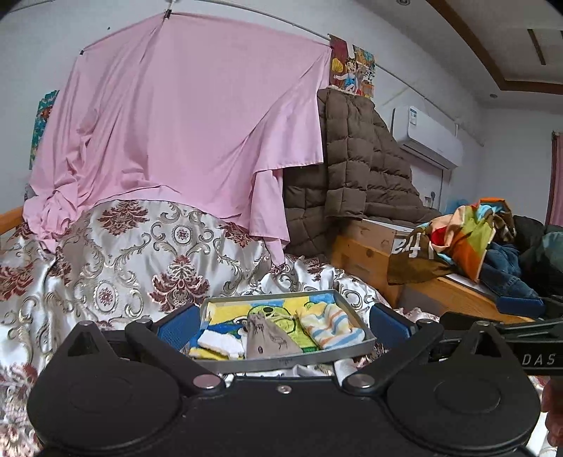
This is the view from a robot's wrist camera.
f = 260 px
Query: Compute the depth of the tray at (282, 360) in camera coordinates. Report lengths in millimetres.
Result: 437 mm
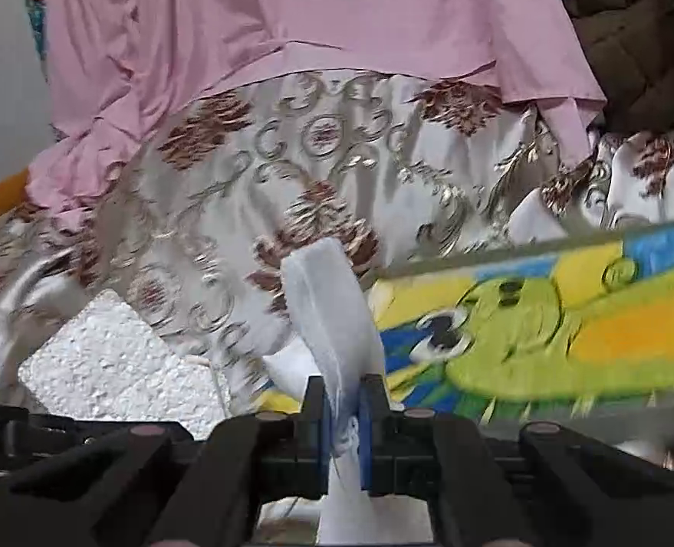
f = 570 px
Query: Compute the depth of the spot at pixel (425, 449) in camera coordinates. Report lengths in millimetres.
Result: 94 mm
